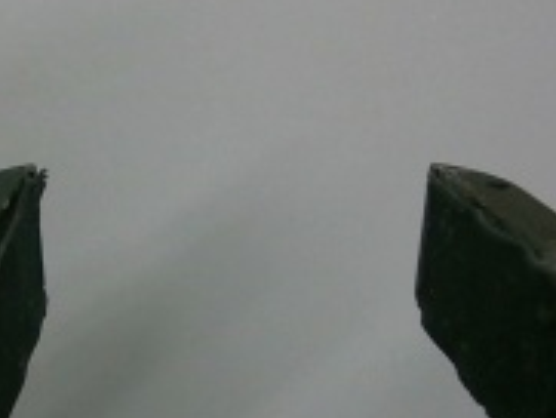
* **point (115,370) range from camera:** 0.174 m
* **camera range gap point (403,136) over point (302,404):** 0.037 m
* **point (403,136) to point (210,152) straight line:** 0.067 m
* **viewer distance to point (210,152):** 0.200 m
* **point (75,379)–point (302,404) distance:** 0.063 m
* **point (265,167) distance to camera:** 0.206 m
